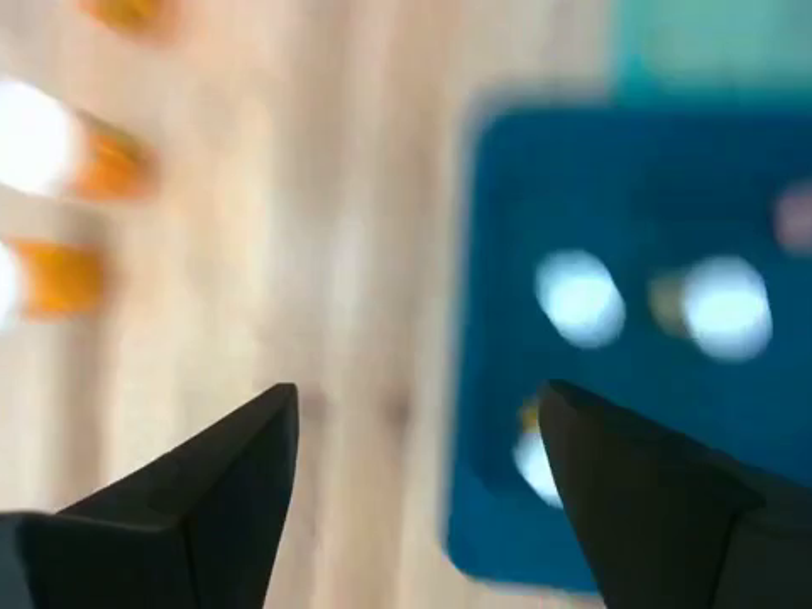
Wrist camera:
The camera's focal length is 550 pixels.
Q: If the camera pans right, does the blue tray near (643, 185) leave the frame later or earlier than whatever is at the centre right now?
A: later
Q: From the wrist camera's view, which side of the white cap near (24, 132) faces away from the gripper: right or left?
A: left
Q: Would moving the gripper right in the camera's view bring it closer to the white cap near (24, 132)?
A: no
